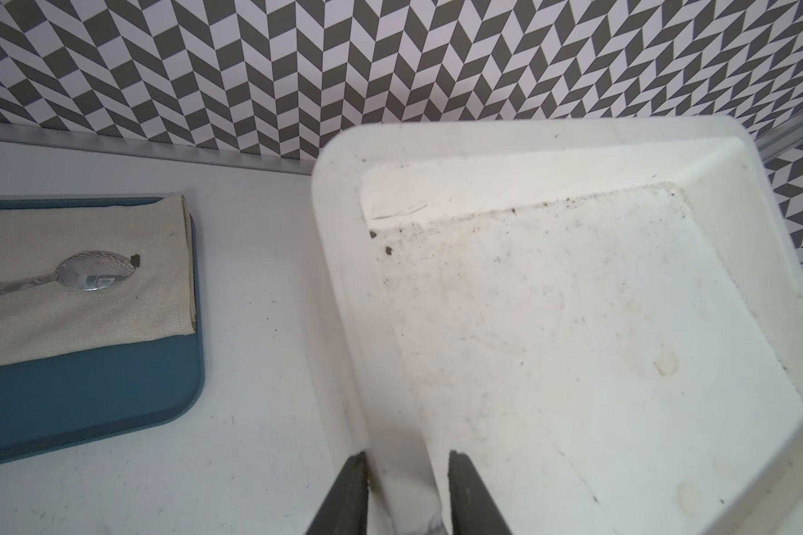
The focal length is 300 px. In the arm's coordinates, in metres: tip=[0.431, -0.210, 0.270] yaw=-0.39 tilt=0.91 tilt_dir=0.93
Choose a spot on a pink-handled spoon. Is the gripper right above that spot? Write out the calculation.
Pink-handled spoon: at (91, 276)
Going straight down, the gripper lands at: (394, 459)
Error right in the image ≈ -0.228 m
Error up in the image ≈ 0.131 m
Image right, in the arm's axes = (cos(yaw), sin(yaw)) = (cos(-0.39), sin(-0.39)) = (0.925, -0.380)
Image up, in the arm's axes = (-sin(yaw), cos(yaw)) = (0.380, 0.925)
Move = error right × image right + error up × image up = -0.228 × (0.925, -0.380) + 0.131 × (0.380, 0.925) = (-0.161, 0.208) m
Goal = tip + move = (0.431, -0.210) + (-0.161, 0.208) = (0.270, -0.002) m
Length of the move = √((-0.161)² + 0.208²) = 0.263 m
Lined up (within 0.02 m)? 0.263 ≥ 0.02, so no
